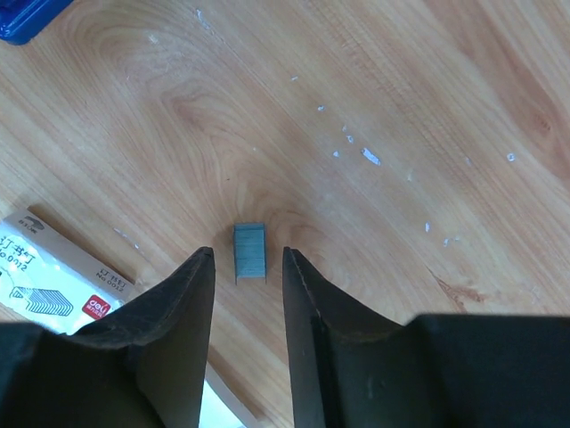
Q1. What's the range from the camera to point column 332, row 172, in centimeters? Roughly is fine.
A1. 15 centimeters, roughly.

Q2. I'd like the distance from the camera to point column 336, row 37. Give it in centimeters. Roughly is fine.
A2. It's 14 centimeters away.

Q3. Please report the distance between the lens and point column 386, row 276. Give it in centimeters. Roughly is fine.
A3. Point column 386, row 276 sits about 17 centimeters away.

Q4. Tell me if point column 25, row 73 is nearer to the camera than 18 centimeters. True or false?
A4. True.

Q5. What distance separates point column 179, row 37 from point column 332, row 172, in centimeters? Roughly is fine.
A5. 7 centimeters or so.

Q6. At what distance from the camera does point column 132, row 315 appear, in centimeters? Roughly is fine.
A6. I'd say 8 centimeters.

